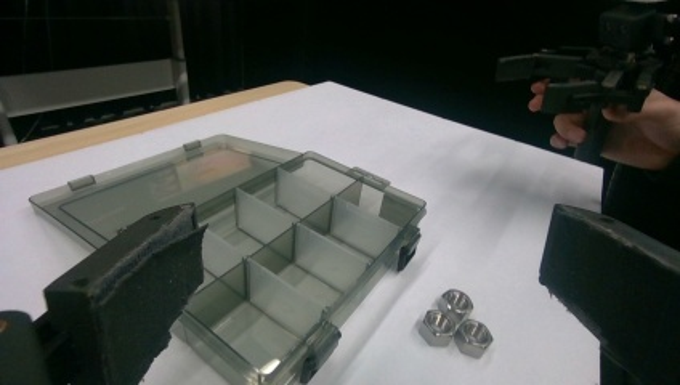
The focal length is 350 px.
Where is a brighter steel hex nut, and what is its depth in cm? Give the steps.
Position in the image: (454, 302)
Opposite edges: (443, 293), (468, 315)
Size in pixels = sqrt((468 - 443)^2 + (315 - 293)^2) = 33 px
True size ≈ 2.2 cm
Distance = focal length * true size / size in pixels = 350 * 2.2 / 33 = 23.3 cm
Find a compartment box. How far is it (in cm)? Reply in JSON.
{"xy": [310, 220], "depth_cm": 26.6}
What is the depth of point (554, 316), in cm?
26.3
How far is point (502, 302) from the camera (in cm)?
26.8
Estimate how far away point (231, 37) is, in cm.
222.0
